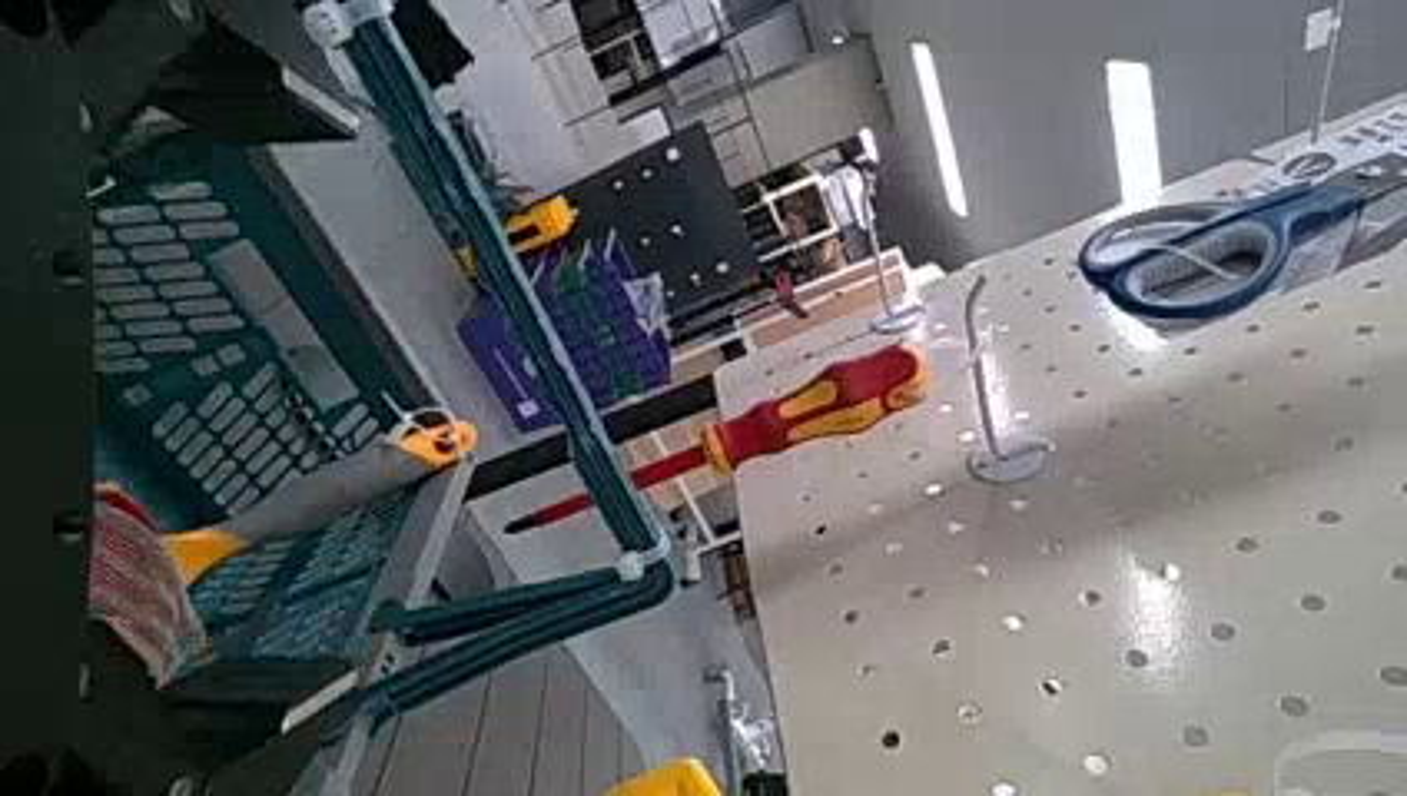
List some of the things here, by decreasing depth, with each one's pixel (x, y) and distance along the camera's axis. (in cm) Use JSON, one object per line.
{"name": "black pegboard panel", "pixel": [675, 213], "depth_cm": 329.4}
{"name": "yellow plastic object", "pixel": [552, 220], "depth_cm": 294.9}
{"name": "purple basket", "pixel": [585, 300], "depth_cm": 254.4}
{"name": "green plastic basket", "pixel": [230, 366], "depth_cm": 38.2}
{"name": "yellow plastic object", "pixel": [446, 446], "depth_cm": 35.7}
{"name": "white metal hook", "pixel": [1000, 465], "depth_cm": 33.9}
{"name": "red and yellow screwdriver", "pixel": [851, 396], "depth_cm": 30.1}
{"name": "yellow plastic object", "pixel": [194, 552], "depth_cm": 28.9}
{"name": "blue scissors", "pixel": [1196, 260], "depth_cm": 27.3}
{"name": "red striped cloth", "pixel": [137, 585], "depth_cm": 22.7}

